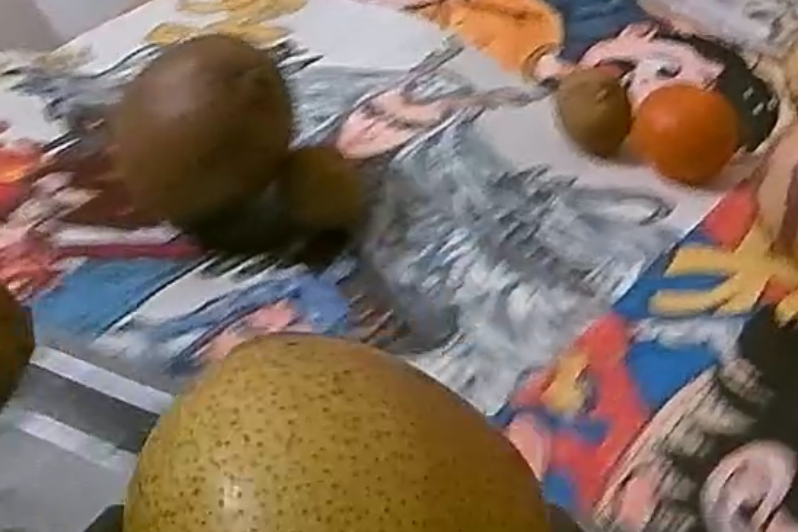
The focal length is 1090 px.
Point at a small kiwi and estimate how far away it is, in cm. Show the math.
Location: (594, 108)
Endpoints: (593, 66), (593, 155)
Apparent size = 155 - 66 = 89 px
Actual size ~ 3.0 cm
Depth = focal length * actual size / apparent size = 1090 * 3.0 / 89 = 36.7 cm
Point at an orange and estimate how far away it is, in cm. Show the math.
Location: (683, 127)
Endpoints: (640, 101), (730, 160)
Apparent size = sqrt((730 - 640)**2 + (160 - 101)**2) = 108 px
Actual size ~ 3.5 cm
Depth = focal length * actual size / apparent size = 1090 * 3.5 / 108 = 35.3 cm
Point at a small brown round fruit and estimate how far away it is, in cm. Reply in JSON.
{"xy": [319, 180], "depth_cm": 32.5}
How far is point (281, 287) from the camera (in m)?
0.312
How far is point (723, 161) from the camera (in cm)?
33.8
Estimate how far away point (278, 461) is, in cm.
11.0
